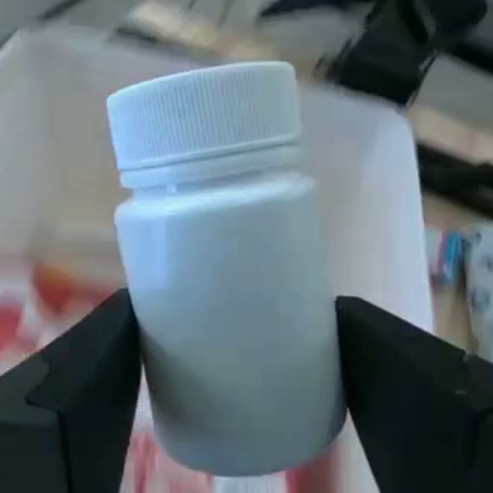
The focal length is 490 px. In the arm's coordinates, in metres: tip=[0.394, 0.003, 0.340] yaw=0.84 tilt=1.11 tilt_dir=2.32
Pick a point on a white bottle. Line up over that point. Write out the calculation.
White bottle: pixel (220, 253)
Going straight down, the gripper lands at: (238, 311)
Gap right in the picture ≈ -0.011 m
Gap up in the picture ≈ -0.007 m (measured parallel to the ground, though from here the point appears above the landing spot)
Picture right, in the arm's axes = (cos(yaw), sin(yaw)) = (cos(0.84), sin(0.84)) = (0.667, 0.745)
Picture up, in the arm's axes = (-sin(yaw), cos(yaw)) = (-0.745, 0.667)
Move = gap right × picture right + gap up × picture up = -0.011 × (0.667, 0.745) + (-0.007) × (-0.745, 0.667) = (-0.002, -0.013) m
Goal = tip + move = (0.394, 0.003) + (-0.002, -0.013) = (0.392, -0.010) m
Distance to move = √((-0.002)² + (-0.013)²) = 0.013 m
Lined up before the move (within 0.02 m)? 0.013 < 0.02, so yes
